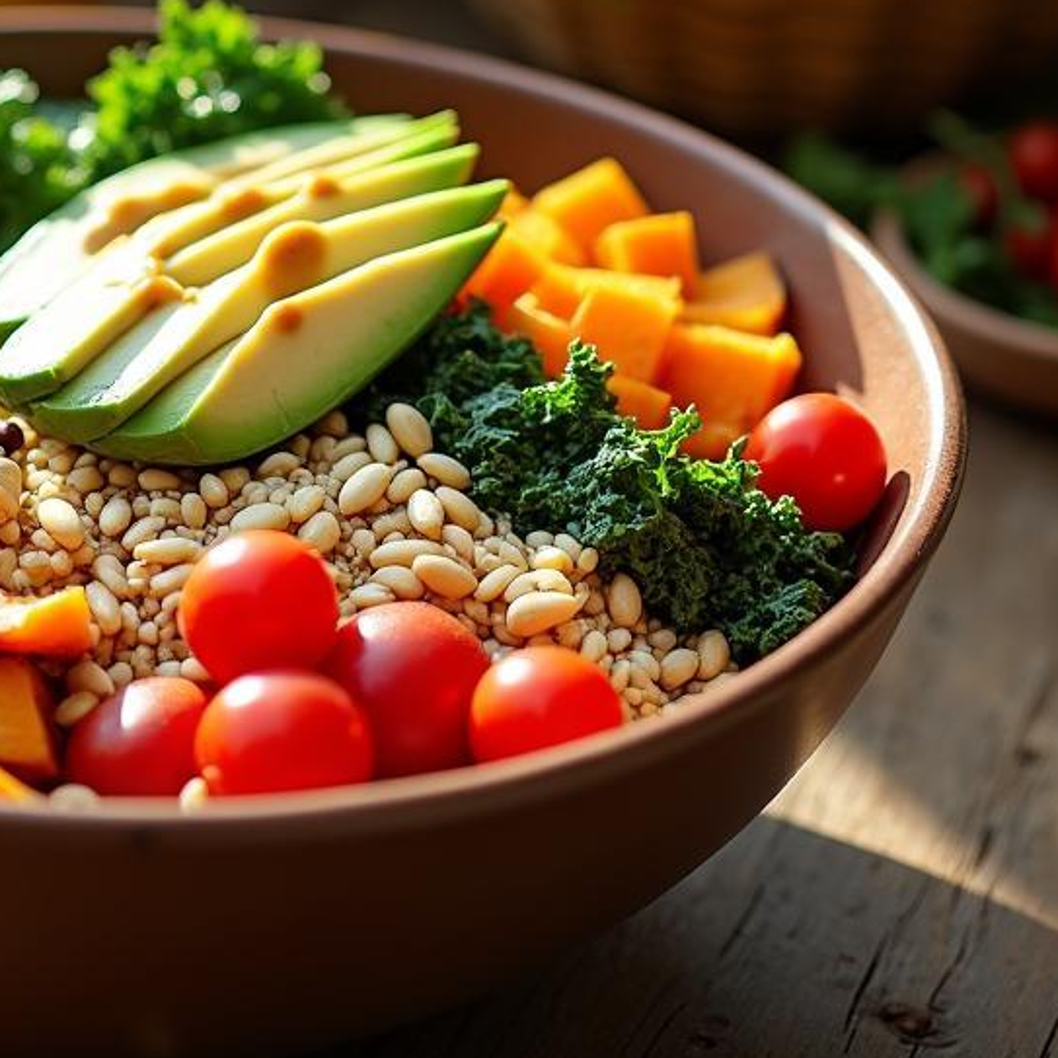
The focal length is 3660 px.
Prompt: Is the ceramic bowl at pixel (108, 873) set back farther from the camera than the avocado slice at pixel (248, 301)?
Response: no

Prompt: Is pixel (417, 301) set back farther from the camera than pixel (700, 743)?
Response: yes

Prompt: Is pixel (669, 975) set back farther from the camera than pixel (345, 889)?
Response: yes

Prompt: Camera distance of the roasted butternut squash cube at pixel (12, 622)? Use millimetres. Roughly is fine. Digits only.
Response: 578

